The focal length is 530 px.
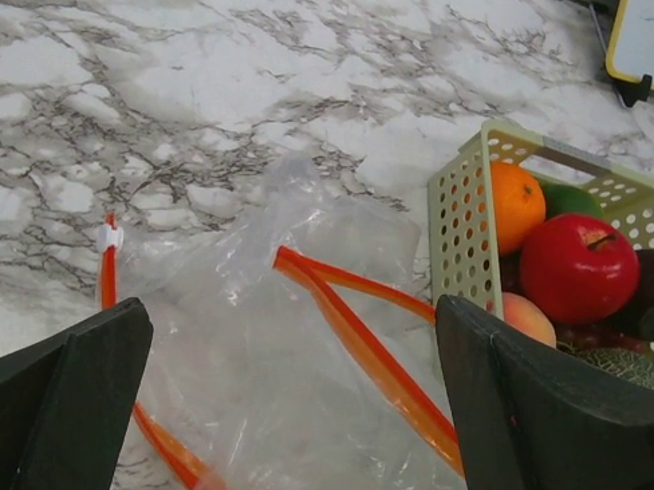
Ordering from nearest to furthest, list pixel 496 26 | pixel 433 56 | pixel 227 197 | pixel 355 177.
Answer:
pixel 227 197
pixel 355 177
pixel 433 56
pixel 496 26

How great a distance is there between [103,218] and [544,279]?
0.30m

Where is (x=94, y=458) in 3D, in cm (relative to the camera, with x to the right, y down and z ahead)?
(-4.9, 4.5, 10.9)

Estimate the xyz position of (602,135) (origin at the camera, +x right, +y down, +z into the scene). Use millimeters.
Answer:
(319, -127, 610)

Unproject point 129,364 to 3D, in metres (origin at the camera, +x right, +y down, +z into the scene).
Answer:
(-0.049, 0.030, 0.129)

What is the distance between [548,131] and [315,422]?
16.03 inches

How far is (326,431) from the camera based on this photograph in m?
0.35

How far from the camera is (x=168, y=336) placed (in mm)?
323

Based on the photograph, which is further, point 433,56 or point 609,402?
point 433,56

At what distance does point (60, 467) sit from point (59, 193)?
265 mm

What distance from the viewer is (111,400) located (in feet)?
0.39

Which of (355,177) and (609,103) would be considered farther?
(609,103)

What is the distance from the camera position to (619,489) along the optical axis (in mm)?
62

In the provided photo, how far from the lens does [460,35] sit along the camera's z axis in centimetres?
55.2

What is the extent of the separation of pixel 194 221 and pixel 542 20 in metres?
0.52

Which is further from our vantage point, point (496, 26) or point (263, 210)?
point (496, 26)

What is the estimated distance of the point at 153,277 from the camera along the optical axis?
33.1 cm

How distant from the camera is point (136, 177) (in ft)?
1.14

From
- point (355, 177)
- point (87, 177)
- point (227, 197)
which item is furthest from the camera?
point (355, 177)

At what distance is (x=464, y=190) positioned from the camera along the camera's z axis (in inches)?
15.95

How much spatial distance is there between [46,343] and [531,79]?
1.943 feet

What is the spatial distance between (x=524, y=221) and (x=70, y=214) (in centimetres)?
31.5

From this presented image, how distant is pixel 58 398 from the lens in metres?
0.09
